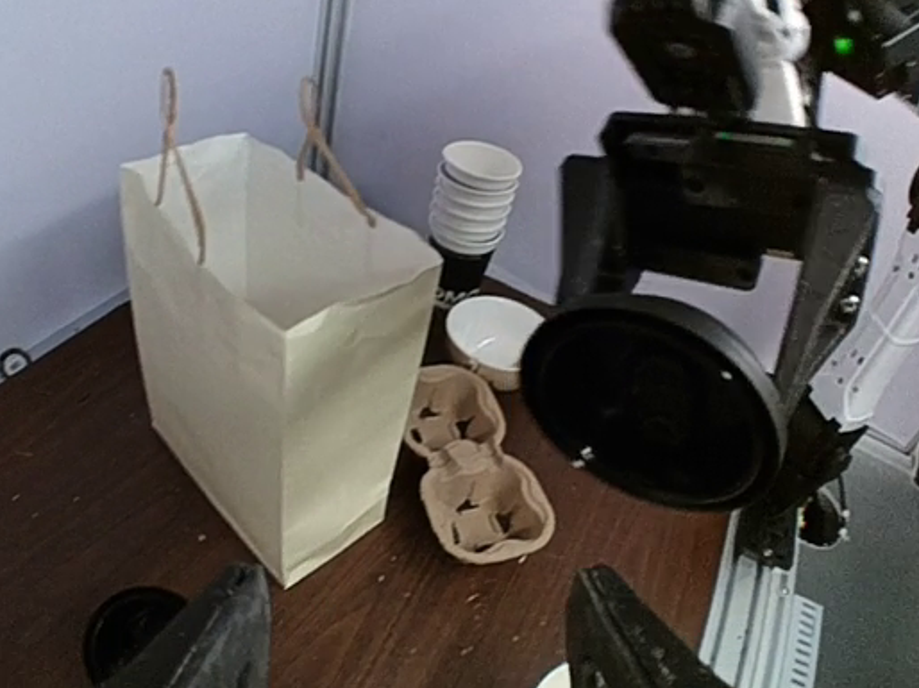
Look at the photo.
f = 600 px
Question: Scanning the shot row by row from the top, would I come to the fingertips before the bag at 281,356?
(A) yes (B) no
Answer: B

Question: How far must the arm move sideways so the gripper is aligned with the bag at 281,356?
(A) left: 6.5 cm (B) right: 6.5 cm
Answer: A

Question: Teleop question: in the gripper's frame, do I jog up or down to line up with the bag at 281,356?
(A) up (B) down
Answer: B

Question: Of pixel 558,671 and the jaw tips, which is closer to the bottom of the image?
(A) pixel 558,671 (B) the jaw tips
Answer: A

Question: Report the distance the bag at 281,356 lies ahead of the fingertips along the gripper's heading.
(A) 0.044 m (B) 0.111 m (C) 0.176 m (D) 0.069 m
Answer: C

